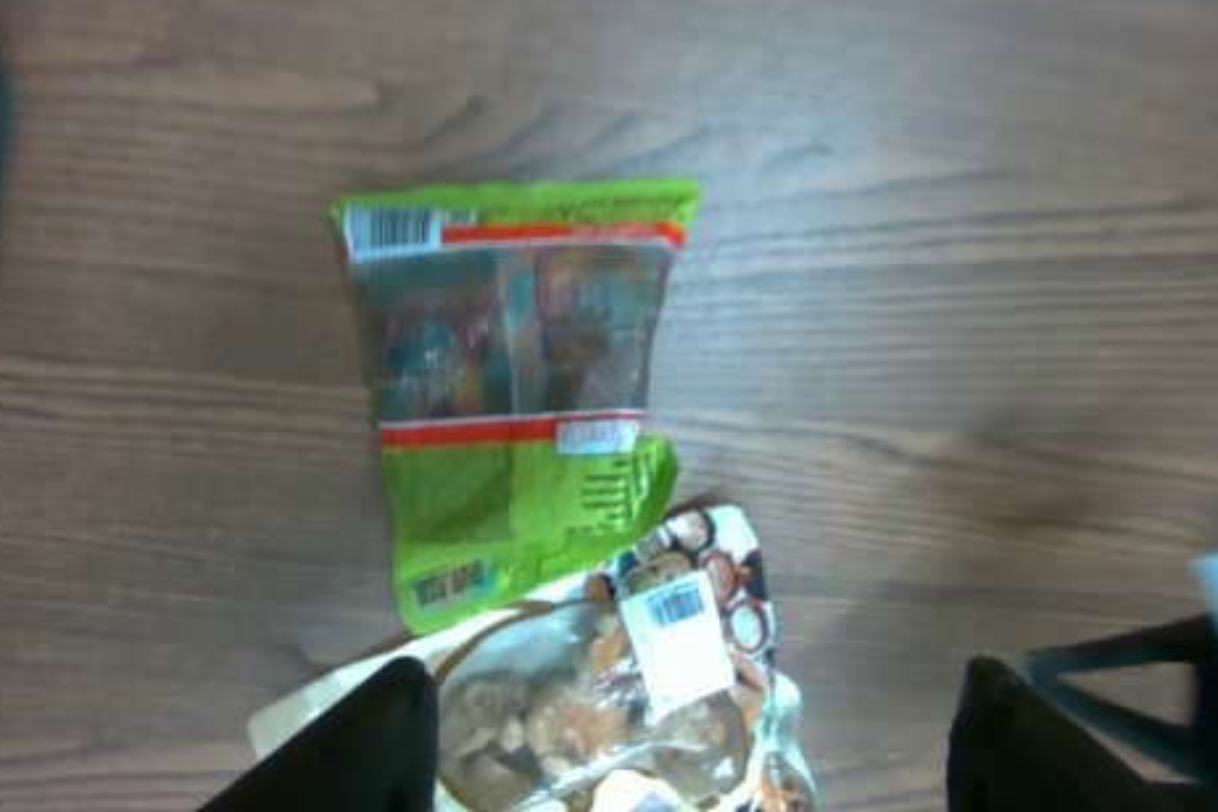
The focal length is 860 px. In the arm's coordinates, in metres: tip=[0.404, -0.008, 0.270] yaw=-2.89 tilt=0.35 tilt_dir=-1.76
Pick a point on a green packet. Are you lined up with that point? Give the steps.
Green packet: pixel (504, 272)
Where the gripper would land: (582, 412)
Gap right in the picture ~ -0.028 m
Gap up in the picture ~ 0.051 m
Picture right, in the arm's axes = (cos(yaw), sin(yaw)) = (cos(-2.89), sin(-2.89)) = (-0.969, -0.249)
Picture up, in the arm's axes = (-sin(yaw), cos(yaw)) = (0.249, -0.969)
Move = gap right * picture right + gap up * picture up = -0.028 * (-0.969, -0.249) + 0.051 * (0.249, -0.969) = (0.040, -0.042) m
Target = tip + move = (0.404, -0.008) + (0.040, -0.042) = (0.444, -0.050) m
Distance to move = sqrt(0.040**2 + (-0.042)**2) = 0.058 m
Lined up (within 0.02 m)? 0.058 >= 0.02, so no
